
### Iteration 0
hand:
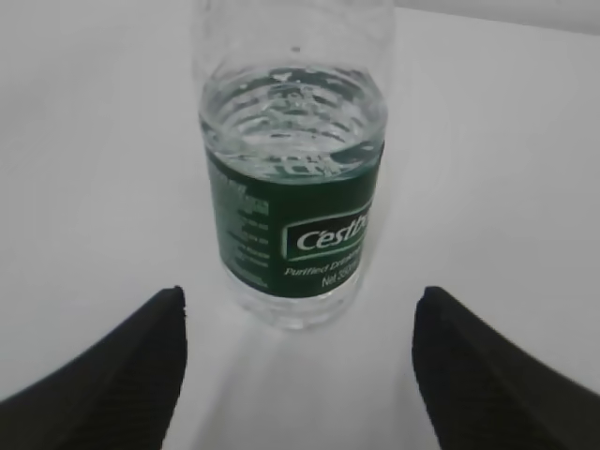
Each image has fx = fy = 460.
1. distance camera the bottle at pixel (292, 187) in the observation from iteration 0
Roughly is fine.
0.13 m

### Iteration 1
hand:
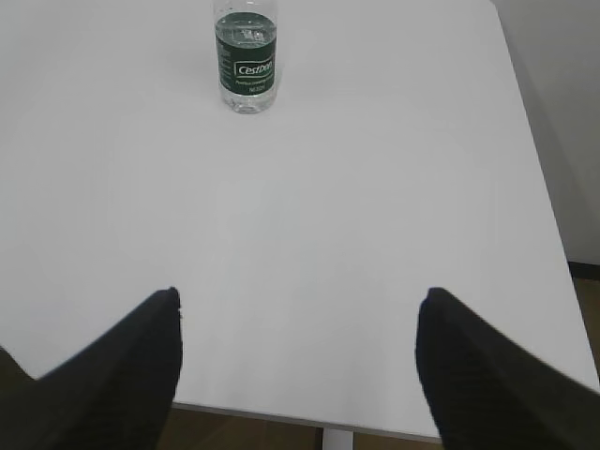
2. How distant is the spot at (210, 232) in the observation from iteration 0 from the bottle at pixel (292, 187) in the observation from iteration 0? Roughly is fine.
0.11 m
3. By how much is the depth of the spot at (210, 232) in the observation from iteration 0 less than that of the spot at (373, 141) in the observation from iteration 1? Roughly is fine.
0.25 m
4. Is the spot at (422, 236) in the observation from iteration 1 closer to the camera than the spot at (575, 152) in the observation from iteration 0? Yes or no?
no
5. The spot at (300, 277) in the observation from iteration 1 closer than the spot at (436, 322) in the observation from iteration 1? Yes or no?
no
